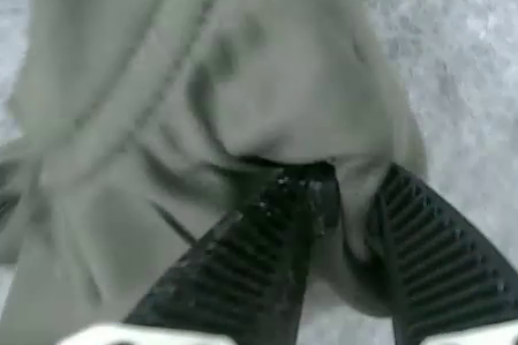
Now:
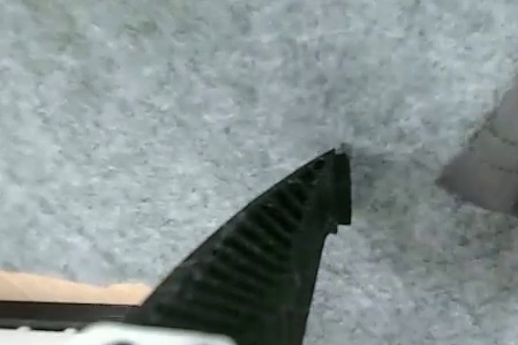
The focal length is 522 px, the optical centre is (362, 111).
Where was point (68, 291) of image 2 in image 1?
out of view
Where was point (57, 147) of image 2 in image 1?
out of view
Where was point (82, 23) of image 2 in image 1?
out of view
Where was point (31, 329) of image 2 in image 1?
out of view
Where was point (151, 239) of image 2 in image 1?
out of view
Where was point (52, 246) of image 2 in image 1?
out of view
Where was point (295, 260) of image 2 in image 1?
on the gripper
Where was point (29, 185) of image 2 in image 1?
out of view
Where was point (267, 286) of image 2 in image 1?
on the gripper
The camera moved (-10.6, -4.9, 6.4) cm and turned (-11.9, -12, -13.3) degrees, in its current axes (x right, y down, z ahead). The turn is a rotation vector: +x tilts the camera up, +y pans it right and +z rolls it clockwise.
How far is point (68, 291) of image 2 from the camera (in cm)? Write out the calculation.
Same point in image 1: out of view, so can't triangulate
Estimated depth ≈ 15.7 cm
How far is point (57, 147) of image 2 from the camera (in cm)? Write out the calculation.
Same point in image 1: out of view, so can't triangulate
Estimated depth ≈ 12.7 cm
